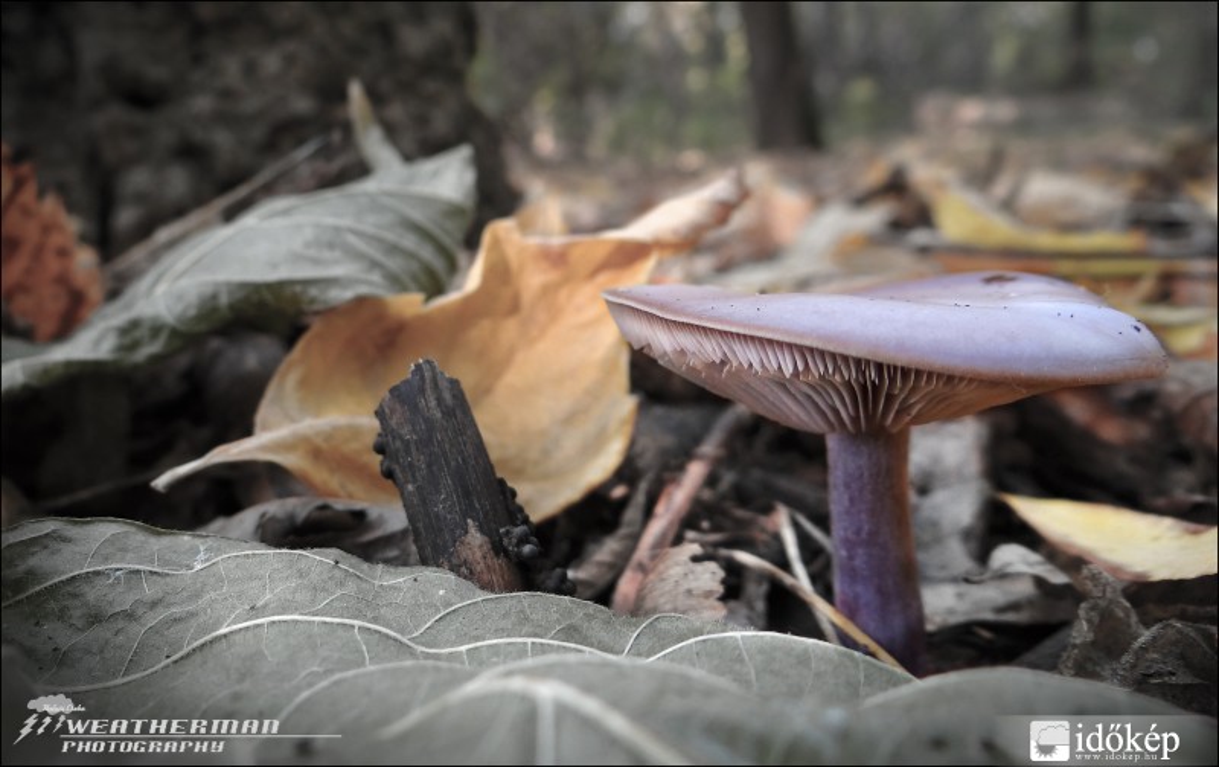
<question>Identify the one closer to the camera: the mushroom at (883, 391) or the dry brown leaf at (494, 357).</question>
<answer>the mushroom</answer>
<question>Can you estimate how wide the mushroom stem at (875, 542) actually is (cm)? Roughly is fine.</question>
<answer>1 cm</answer>
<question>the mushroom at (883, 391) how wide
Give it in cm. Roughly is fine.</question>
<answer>6 cm</answer>
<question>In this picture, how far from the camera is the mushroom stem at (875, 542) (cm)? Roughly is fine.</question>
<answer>17 cm</answer>
